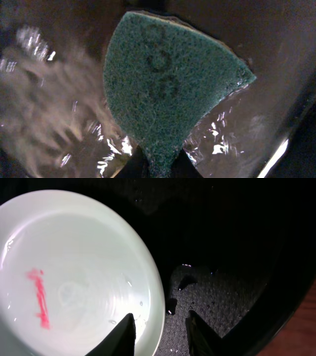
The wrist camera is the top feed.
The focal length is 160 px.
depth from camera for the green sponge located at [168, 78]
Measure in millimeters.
65 millimeters.
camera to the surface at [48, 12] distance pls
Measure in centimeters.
Around 6.9 centimeters.
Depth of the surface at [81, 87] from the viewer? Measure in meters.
About 0.084 meters.
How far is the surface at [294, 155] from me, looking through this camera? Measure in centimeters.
Roughly 10.4 centimeters from the viewpoint.
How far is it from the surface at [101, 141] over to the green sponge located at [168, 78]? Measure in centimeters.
Estimated: 6.5 centimeters.
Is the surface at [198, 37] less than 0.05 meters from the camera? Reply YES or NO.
NO
